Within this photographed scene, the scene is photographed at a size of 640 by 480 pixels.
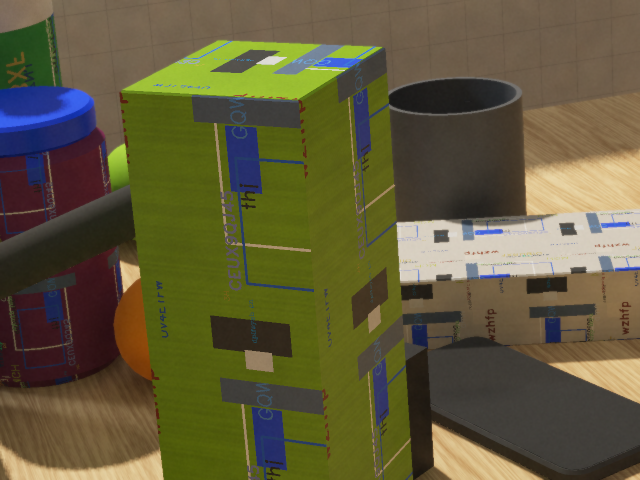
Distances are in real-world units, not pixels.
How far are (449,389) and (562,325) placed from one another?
0.09 meters

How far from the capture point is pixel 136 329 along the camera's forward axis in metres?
0.88

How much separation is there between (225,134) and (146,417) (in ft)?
0.90

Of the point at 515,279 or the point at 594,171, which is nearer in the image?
the point at 515,279

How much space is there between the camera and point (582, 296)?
91.3cm

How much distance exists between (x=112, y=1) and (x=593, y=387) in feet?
2.23

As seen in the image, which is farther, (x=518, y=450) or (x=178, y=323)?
(x=518, y=450)

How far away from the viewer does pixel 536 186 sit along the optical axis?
1157 millimetres

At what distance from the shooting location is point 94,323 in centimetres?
91.6

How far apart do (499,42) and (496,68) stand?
22 millimetres

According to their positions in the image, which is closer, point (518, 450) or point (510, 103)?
point (518, 450)

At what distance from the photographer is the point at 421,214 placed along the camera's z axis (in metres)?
1.02

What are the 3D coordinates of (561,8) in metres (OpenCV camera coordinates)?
(0.200, -0.192, 1.533)

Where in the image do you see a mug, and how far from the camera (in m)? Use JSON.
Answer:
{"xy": [457, 149], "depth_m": 1.000}

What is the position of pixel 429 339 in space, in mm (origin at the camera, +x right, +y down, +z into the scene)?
(55, 50, 924)

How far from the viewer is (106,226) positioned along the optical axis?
77.4 centimetres

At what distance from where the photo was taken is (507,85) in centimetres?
104.4

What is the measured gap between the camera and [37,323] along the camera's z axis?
2.958 ft
